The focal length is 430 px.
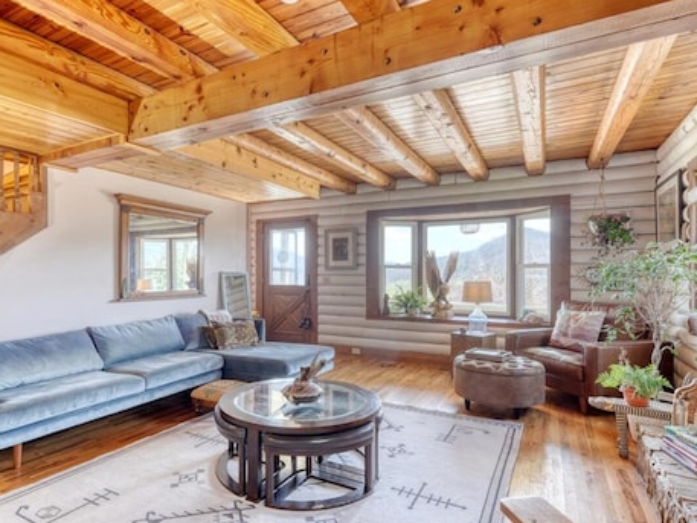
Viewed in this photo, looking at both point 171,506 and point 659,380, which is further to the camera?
point 659,380

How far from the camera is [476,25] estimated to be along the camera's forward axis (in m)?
1.94

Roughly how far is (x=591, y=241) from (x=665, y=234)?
2.18 feet

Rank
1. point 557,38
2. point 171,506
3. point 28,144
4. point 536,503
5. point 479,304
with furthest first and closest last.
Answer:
point 479,304
point 28,144
point 171,506
point 557,38
point 536,503

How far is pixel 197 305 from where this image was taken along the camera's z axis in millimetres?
5655

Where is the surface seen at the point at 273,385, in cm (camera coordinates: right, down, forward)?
(-58, 93, 320)

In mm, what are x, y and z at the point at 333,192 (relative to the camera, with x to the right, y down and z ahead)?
(-266, -1036, 6636)

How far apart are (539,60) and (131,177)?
4261mm

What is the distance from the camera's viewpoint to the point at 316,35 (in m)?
2.42

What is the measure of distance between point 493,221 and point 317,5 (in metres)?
4.46

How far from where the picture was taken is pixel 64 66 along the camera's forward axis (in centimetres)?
248

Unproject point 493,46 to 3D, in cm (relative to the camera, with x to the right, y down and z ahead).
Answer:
(59, -90, 192)

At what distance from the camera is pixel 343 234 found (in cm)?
656

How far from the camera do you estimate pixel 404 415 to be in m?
3.87

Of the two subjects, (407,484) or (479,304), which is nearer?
(407,484)

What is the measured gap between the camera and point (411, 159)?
4.78 metres

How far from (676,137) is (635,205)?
0.92 metres

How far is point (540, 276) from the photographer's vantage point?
18.8 ft

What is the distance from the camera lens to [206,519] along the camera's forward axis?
7.11 feet

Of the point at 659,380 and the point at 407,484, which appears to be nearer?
the point at 407,484

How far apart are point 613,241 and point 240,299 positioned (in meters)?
4.74

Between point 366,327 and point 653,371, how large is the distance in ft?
12.3

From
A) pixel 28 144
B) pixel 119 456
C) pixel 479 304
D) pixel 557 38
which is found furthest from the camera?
pixel 479 304
